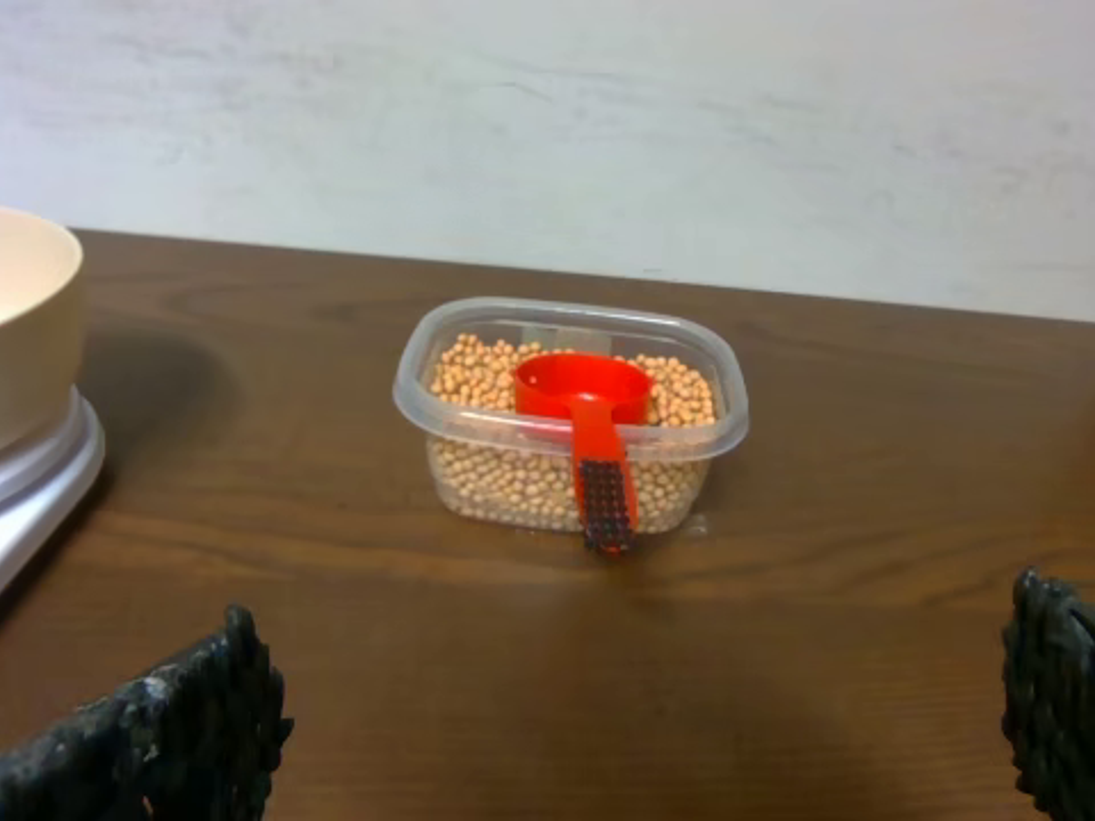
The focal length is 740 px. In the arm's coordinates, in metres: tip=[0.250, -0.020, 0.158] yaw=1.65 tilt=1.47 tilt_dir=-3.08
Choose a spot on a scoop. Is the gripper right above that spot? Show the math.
Scoop: at (587, 379)
Going straight down, the gripper lands: below the image
Error right in the image ~ -0.004 m
Error up in the image ~ 0.260 m
Image right, in the arm's axes = (cos(yaw), sin(yaw)) = (cos(1.65), sin(1.65)) = (-0.079, 0.997)
Image up, in the arm's axes = (-sin(yaw), cos(yaw)) = (-0.997, -0.079)
Move = error right * image right + error up * image up = -0.004 * (-0.079, 0.997) + 0.260 * (-0.997, -0.079) = (-0.259, -0.025) m
Target = tip + move = (0.250, -0.020) + (-0.259, -0.025) = (-0.009, -0.045) m
Distance to move = sqrt((-0.259)**2 + (-0.025)**2) = 0.260 m
Lined up (within 0.02 m)? 0.260 >= 0.02, so no
